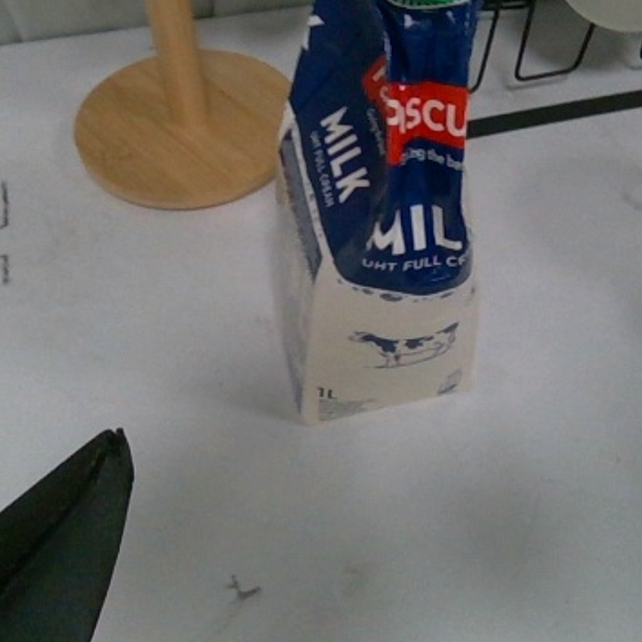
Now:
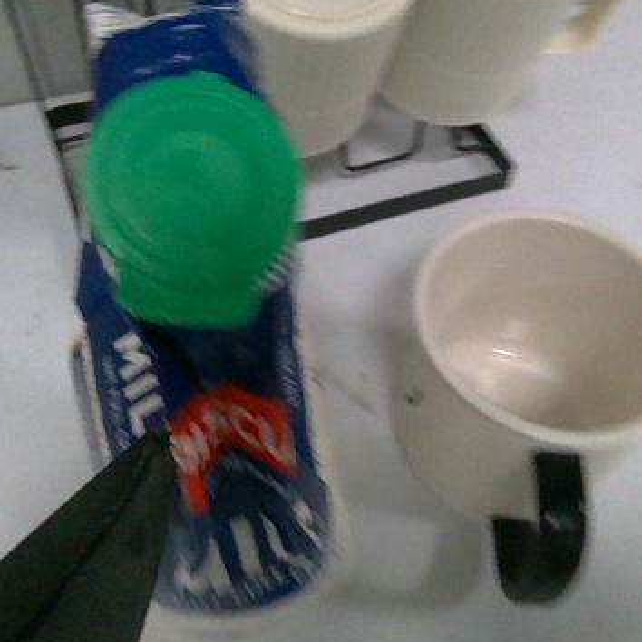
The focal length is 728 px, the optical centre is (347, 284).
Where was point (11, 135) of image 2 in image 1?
hidden
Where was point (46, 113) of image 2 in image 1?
hidden
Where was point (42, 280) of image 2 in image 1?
hidden
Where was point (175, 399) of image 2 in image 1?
moved
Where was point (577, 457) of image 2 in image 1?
out of view
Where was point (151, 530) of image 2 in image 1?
on the gripper
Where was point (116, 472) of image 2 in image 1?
on the gripper
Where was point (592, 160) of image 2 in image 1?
out of view
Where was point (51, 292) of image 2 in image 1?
hidden
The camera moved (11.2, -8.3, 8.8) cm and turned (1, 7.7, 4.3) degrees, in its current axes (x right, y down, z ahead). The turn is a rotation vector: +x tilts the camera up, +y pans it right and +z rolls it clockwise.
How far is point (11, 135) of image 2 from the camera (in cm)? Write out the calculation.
Same point in image 1: hidden, so can't triangulate
Depth ≈ 40.0 cm
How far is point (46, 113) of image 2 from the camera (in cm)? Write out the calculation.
Same point in image 1: hidden, so can't triangulate
Depth ≈ 40.5 cm
